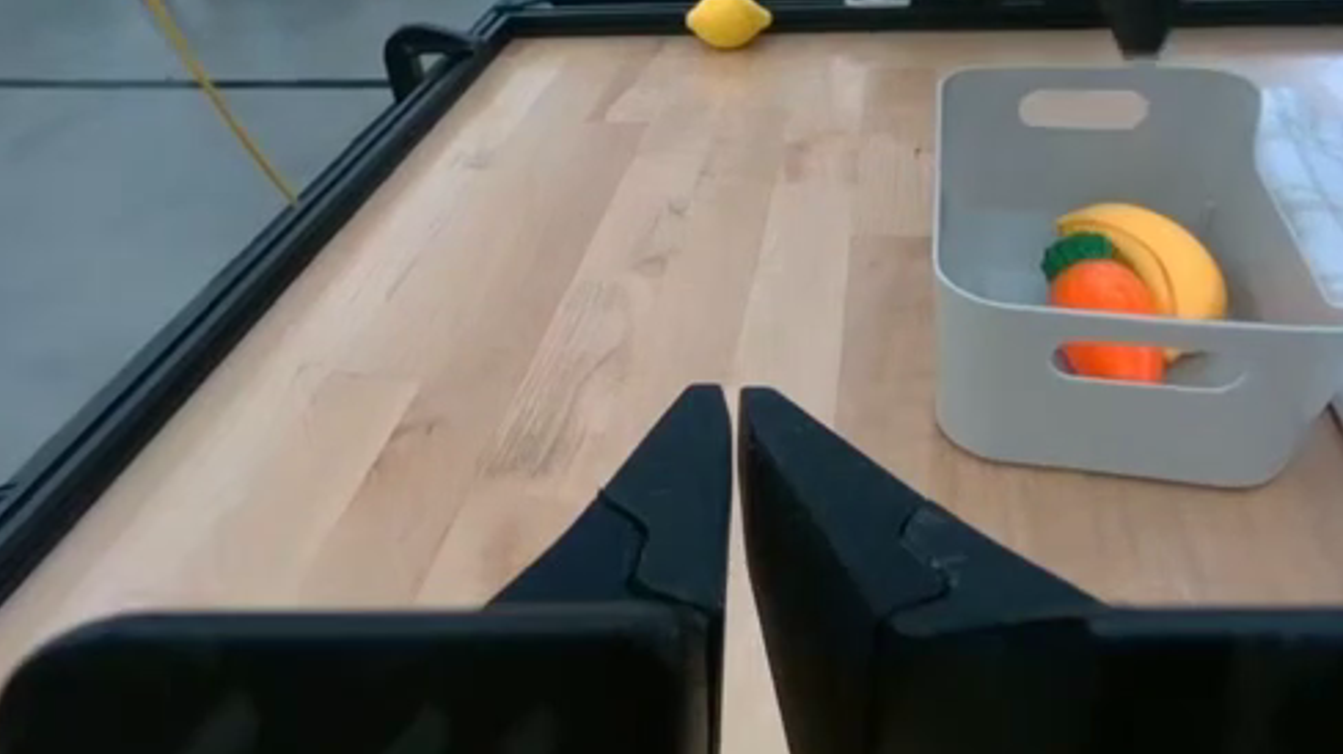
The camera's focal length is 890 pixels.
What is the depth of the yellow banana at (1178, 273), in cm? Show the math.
Actual size ≈ 6.9 cm
Edge pixels: (1094, 207), (1226, 311)
Size in the image = √((1226 - 1094)² + (311 - 207)²) = 168 px
Depth = focal length · actual size / size in the image = 890 · 6.9 / 168 = 36.6 cm
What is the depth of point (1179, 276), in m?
0.371
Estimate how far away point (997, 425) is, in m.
0.330
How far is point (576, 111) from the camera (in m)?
0.648
